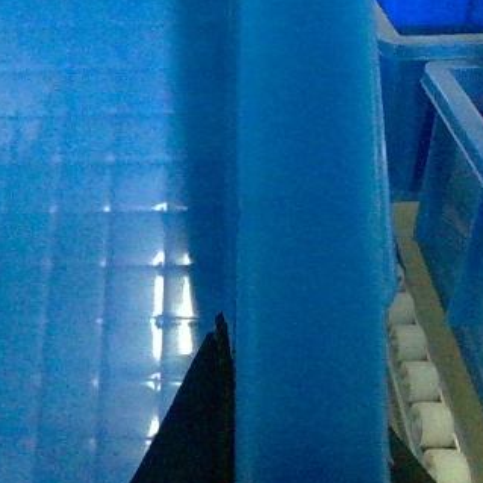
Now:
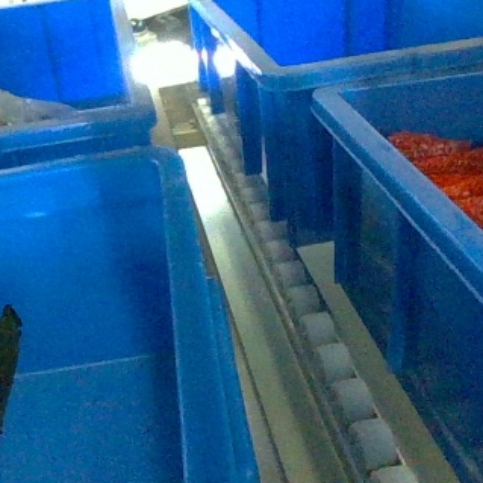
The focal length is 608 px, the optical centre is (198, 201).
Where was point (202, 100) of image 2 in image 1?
hidden
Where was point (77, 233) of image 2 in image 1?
hidden
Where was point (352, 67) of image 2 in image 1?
[468, 45]
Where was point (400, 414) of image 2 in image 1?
[448, 362]
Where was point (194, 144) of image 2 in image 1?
hidden
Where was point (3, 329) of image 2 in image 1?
on the gripper
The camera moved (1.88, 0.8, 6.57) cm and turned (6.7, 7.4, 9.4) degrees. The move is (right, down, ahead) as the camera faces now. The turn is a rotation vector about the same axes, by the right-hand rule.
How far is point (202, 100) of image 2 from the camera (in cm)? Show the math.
Match in image 1: hidden, so can't triangulate
Depth ≈ 99.8 cm
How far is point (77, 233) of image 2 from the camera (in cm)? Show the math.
Match in image 1: hidden, so can't triangulate
Depth ≈ 36.9 cm
